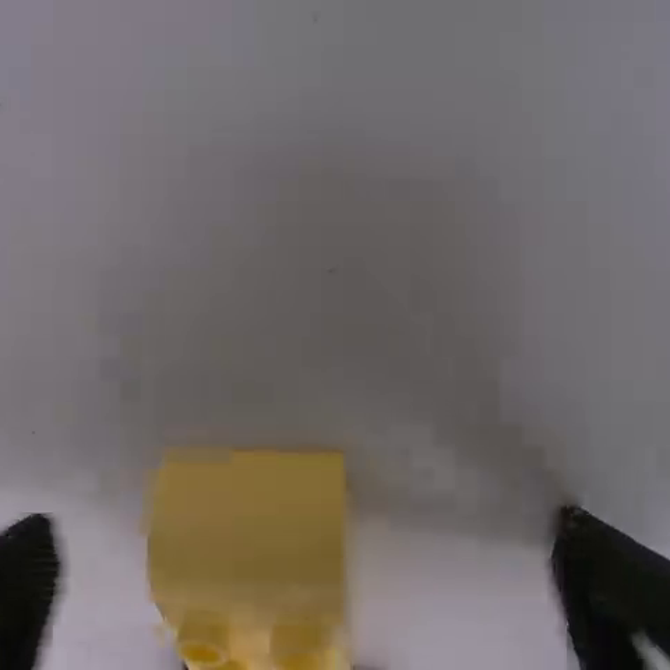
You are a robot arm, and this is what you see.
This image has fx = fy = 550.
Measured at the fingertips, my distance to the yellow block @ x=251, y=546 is 11 millimetres.
